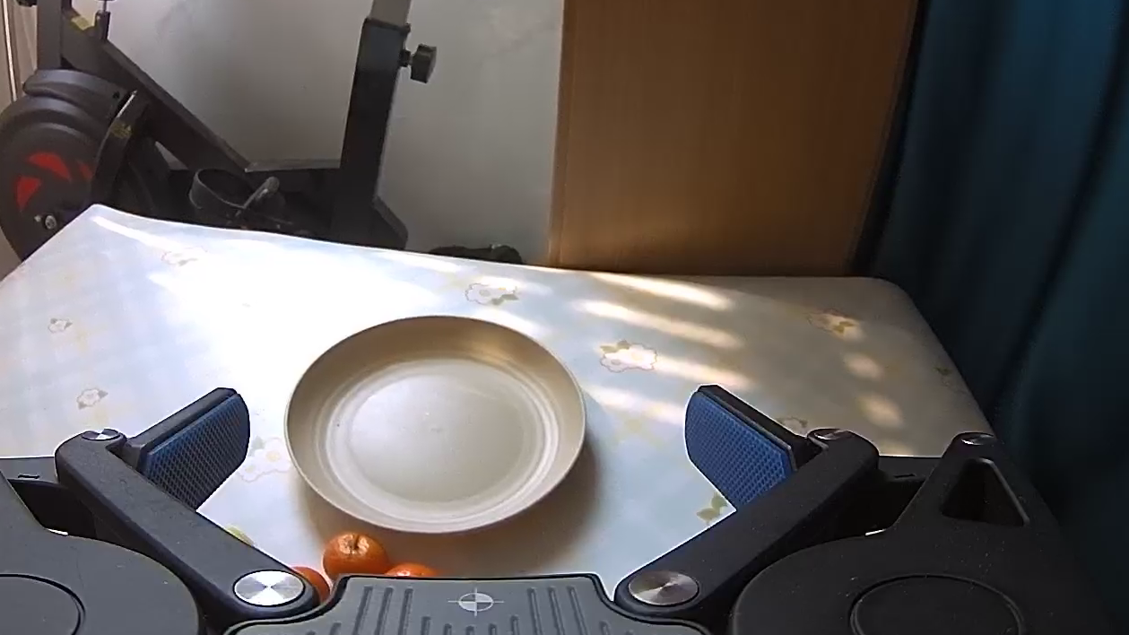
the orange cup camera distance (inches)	not found
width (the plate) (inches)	7.7
